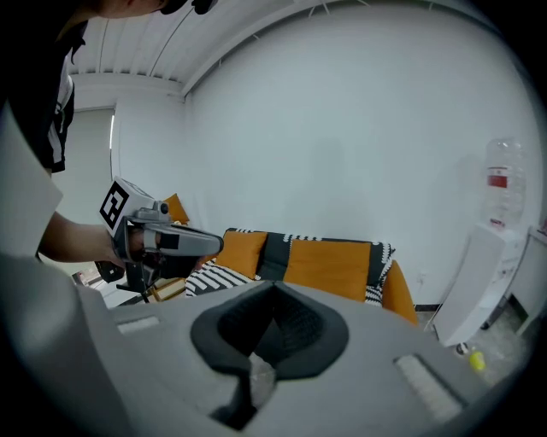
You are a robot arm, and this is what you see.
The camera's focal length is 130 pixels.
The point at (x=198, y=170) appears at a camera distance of 148.9 cm.
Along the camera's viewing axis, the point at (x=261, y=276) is 94.4 cm out.
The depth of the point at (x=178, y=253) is 15.0 cm.
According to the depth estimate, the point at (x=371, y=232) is 70.4 cm from the camera.
